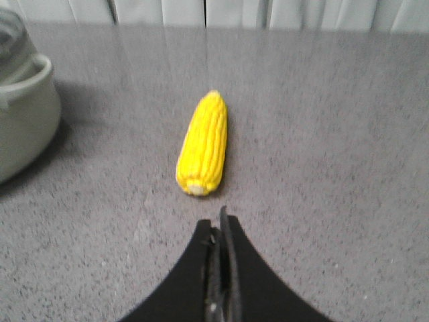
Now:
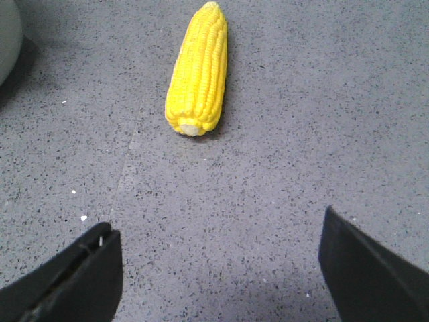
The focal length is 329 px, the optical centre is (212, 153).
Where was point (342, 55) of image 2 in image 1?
[321, 131]
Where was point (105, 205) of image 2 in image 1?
[122, 252]
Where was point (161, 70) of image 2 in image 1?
[172, 143]
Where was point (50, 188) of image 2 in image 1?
[76, 238]
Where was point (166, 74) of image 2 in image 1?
[176, 146]
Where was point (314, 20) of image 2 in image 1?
[298, 105]
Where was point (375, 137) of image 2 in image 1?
[351, 197]
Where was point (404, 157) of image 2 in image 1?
[377, 214]
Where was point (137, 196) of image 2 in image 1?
[150, 245]
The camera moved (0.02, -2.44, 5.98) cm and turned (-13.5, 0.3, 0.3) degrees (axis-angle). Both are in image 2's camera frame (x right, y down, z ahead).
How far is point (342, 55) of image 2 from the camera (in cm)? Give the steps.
Match in image 1: (321, 131)
Lens distortion: small
Corrected for the turn = (321, 131) rotated by (13.5, -0.3, -0.3) degrees = (324, 50)
Parallax in x = 324 − 342 = -18 px
Pixels from centre = 324 − 212 = 112 px
Depth = (focal length × move right − pixels from centre × move ahead) ÷ parallax = (329 × 0.02 − 112 × 5.98) ÷ (-18) = (6.58 − 669.76) ÷ (-18) = -663.18 ÷ (-18) = 36.8 cm
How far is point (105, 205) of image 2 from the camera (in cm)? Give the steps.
Match in image 1: (122, 252)
Lens distortion: small
Corrected for the turn = (122, 252) rotated by (13.5, -0.3, -0.3) degrees = (124, 172)
Parallax in y = 172 − 205 = -33 px
Pixels from centre = 172 − 153 = 19 px
Depth = (focal length × move down − pixels from centre × move ahead) ÷ parallax = (329 × (-2.44) − 19 × 5.98) ÷ (-33) = (-802.76 − 113.62) ÷ (-33) = -916.38 ÷ (-33) = 27.8 cm
